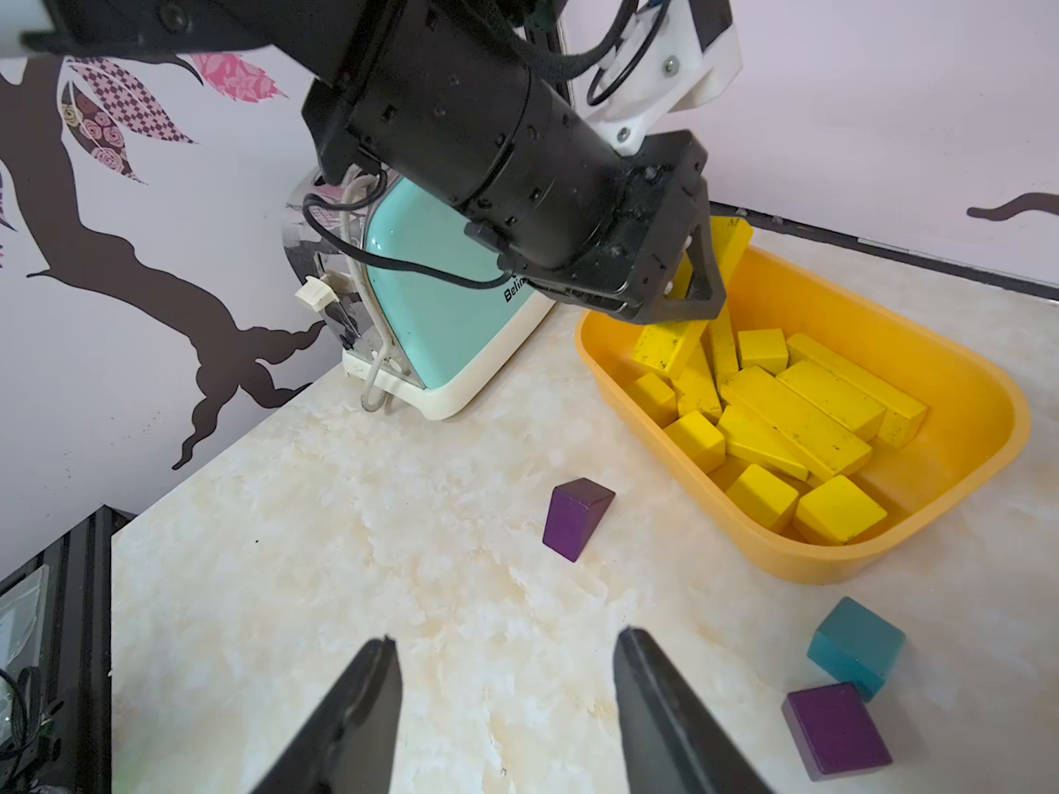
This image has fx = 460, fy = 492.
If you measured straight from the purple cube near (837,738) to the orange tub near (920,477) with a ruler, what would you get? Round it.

16 cm.

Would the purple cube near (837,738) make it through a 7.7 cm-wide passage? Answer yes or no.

Yes.

